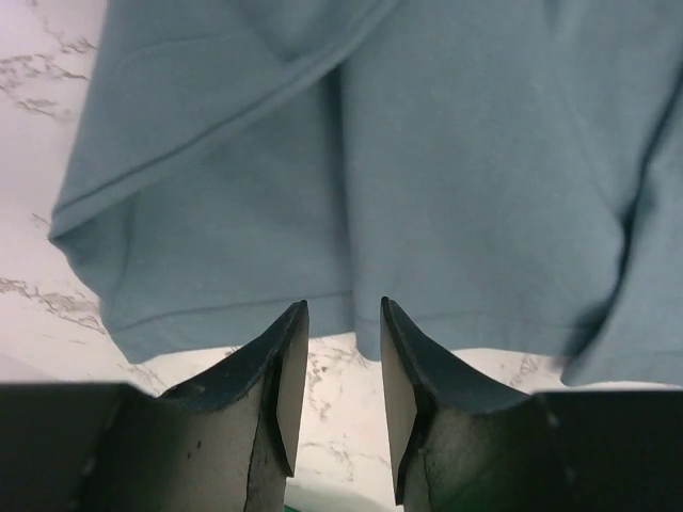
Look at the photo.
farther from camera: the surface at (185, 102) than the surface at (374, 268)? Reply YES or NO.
NO.
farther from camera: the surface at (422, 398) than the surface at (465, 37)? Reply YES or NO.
NO.
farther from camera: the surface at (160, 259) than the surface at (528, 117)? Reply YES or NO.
YES.
